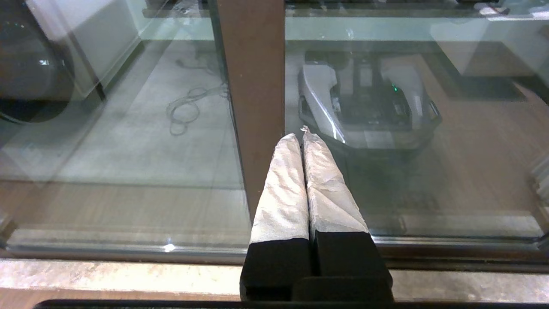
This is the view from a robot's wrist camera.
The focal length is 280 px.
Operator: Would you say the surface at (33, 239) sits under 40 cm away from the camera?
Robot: no
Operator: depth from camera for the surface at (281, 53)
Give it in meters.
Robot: 0.240
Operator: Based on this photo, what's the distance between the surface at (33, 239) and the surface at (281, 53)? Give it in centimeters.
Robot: 70.3
